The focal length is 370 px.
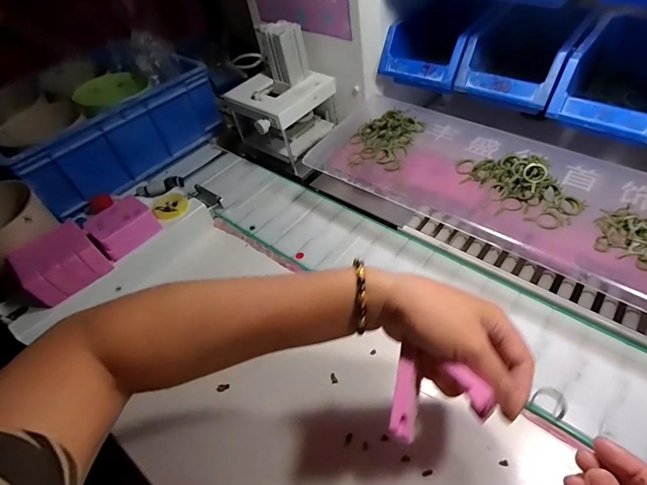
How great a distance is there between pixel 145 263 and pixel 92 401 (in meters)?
0.29

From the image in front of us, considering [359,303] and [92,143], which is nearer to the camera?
[359,303]

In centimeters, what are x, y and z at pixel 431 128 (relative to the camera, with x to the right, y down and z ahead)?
(14.4, -15.1, 48.0)

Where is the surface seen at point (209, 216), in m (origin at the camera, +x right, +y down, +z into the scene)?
(-0.163, -0.037, 0.565)

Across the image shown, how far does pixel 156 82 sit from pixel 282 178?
25.9 cm

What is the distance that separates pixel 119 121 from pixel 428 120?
45.4 cm

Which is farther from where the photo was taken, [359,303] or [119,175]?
[119,175]

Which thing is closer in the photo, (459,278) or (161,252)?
(459,278)

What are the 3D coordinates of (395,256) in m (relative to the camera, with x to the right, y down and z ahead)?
(0.095, 0.019, 0.476)

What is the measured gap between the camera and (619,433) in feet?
1.02

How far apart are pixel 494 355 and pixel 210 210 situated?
0.45 m

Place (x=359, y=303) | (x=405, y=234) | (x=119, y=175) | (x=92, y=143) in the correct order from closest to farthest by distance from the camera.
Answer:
(x=359, y=303) < (x=405, y=234) < (x=92, y=143) < (x=119, y=175)

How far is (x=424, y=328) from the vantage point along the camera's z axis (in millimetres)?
246

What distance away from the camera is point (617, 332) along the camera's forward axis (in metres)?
0.37

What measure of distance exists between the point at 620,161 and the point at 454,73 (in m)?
0.30

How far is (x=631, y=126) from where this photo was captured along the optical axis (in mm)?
375

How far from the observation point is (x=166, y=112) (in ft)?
2.11

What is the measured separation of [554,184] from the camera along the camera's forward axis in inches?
14.56

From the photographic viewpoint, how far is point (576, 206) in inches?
14.00

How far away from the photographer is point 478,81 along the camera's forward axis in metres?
0.47

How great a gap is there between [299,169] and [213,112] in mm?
221

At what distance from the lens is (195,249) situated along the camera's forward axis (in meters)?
0.55

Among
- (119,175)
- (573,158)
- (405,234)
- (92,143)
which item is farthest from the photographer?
(119,175)
